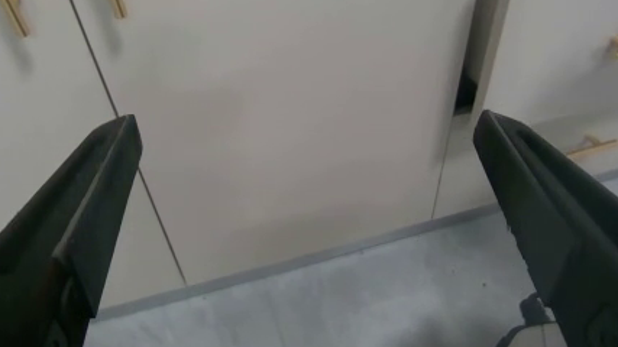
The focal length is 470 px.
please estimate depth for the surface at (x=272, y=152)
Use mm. 462mm
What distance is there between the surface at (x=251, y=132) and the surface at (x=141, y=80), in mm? 112mm
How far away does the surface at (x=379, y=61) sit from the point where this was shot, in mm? 426mm
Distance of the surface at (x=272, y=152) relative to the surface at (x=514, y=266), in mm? 576mm
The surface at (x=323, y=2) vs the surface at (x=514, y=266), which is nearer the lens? the surface at (x=323, y=2)
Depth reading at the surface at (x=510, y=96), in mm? 495mm
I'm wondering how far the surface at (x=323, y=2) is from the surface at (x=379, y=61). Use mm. 81mm
